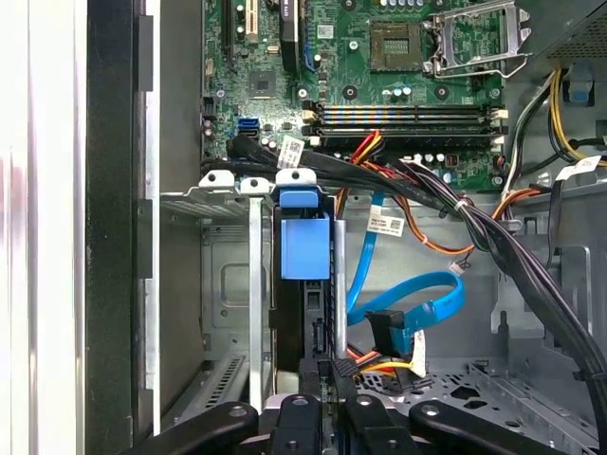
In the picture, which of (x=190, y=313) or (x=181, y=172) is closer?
(x=181, y=172)

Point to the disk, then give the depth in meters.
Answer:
(305,248), 0.163 meters

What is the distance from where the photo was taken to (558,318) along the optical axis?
0.193m

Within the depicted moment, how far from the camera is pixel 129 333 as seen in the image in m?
0.145

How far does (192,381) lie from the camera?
269mm

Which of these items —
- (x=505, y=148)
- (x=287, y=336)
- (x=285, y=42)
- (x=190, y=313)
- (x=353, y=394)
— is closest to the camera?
(x=353, y=394)

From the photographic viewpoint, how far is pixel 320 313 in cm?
16.7

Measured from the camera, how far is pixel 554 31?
25.6 centimetres

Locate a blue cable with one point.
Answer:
(417,303)

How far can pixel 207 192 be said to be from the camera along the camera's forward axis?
0.174 metres

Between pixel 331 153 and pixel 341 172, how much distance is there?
2.70 inches

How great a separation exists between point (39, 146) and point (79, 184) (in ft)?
0.159

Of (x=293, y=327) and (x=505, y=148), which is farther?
(x=505, y=148)

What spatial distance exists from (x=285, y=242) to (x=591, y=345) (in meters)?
0.163

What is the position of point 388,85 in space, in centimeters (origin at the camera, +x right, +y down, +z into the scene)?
(7.1, -12.0, 30.7)

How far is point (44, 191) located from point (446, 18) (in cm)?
36.9

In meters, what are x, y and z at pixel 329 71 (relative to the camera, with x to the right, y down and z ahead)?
(0.023, -0.131, 0.307)

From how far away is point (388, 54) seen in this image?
1.005ft

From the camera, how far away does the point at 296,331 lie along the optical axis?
166mm
